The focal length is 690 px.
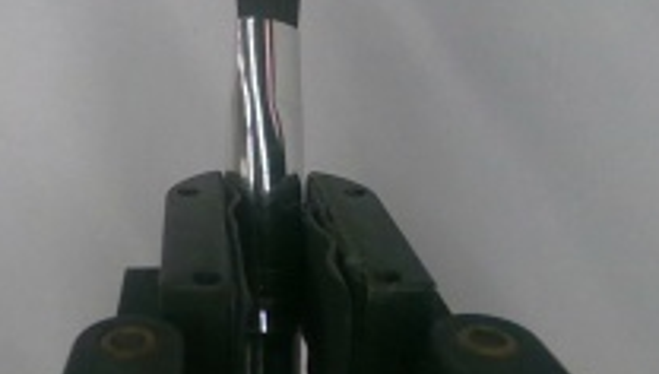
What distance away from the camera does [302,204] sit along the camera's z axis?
3.68 inches

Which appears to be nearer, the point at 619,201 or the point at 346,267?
the point at 346,267

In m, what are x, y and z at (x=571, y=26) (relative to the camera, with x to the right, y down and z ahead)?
(0.054, -0.037, 0.170)

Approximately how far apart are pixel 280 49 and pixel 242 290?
3.1cm

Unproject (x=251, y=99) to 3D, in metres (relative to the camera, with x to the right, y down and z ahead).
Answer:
(-0.010, -0.011, 0.088)

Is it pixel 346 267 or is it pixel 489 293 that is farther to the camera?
pixel 489 293

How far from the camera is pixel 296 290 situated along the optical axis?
9.2 centimetres

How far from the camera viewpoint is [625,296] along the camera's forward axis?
0.17 m

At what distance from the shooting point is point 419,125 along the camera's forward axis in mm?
164

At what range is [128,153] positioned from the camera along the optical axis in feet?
0.50

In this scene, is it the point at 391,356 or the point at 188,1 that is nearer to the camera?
the point at 391,356

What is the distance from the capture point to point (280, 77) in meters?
0.09

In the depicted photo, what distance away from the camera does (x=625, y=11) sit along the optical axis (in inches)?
6.79

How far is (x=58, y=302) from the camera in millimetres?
149

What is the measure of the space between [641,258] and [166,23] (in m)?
0.12

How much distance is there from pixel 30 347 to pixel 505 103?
0.12 meters

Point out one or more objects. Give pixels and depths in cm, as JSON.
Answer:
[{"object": "small makeup brush", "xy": [267, 39], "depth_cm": 8.8}]

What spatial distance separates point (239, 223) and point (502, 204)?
0.303 ft
